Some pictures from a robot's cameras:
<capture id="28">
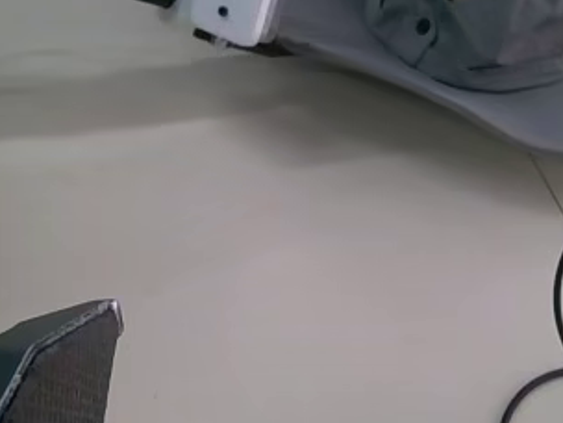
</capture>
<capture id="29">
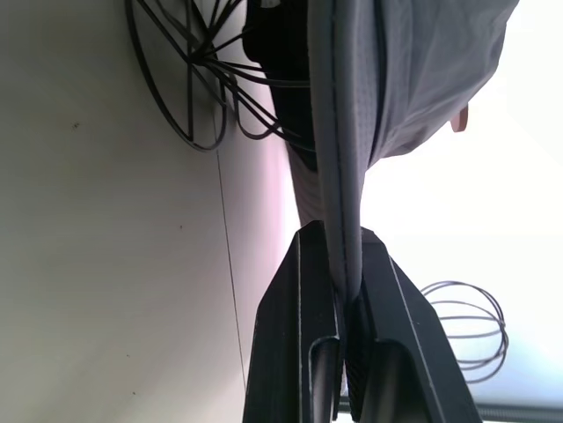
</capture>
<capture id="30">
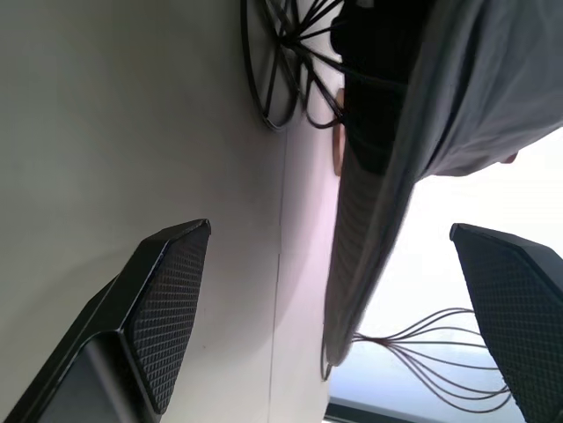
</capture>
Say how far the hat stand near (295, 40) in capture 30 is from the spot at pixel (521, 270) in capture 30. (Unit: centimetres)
Roughly 20.4 cm
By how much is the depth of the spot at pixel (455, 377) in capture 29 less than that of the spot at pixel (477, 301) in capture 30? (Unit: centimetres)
3.2 cm
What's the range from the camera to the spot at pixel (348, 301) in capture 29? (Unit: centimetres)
Roughly 6.5 cm
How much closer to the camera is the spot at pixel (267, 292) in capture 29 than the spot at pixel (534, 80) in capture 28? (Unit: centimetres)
42.5 cm
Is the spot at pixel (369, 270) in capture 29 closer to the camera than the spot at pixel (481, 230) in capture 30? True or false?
True
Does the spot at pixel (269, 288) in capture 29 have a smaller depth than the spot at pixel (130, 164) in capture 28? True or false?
True
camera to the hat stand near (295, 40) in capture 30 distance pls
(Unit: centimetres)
Roughly 22.8 cm
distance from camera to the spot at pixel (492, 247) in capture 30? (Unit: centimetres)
Roughly 8.3 cm
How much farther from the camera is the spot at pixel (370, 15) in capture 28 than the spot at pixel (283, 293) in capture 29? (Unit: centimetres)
44.5 cm
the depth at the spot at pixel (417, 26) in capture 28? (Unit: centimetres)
Roughly 49.3 cm
